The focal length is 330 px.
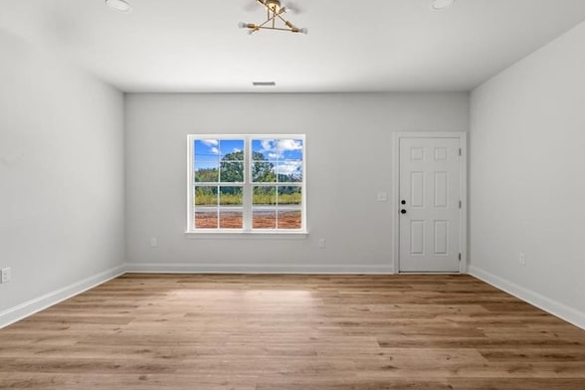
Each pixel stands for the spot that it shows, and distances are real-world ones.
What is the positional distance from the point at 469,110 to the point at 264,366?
4.56 metres

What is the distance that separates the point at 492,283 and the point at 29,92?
5706mm

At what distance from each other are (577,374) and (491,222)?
2.49 meters

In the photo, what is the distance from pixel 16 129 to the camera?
3.15 m

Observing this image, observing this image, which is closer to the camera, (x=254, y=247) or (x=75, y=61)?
(x=75, y=61)

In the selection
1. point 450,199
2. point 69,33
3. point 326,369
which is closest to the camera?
point 326,369

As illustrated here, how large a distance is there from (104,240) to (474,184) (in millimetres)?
5242

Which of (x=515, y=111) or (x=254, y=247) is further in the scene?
(x=254, y=247)

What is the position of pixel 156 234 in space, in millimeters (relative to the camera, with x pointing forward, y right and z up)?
(4985, -2038, -592)

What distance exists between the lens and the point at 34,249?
11.0 ft

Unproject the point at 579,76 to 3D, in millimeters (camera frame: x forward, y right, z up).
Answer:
(2977, 2577, 1066)

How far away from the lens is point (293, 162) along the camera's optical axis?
5.10 metres

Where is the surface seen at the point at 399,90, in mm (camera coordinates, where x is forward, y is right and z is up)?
(4807, 1547, 1515)

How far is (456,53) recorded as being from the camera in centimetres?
355

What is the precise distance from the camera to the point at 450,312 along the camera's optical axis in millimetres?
3252

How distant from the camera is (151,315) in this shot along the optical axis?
10.5ft

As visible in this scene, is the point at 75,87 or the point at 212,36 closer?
the point at 212,36

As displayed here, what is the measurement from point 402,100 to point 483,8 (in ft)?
7.40

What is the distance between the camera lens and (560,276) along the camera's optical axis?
10.4 ft

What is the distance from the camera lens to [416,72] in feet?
13.4

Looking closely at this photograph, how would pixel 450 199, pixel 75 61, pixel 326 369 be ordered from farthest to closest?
pixel 450 199
pixel 75 61
pixel 326 369

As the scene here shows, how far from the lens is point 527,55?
363 centimetres

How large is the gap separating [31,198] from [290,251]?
3.15 meters
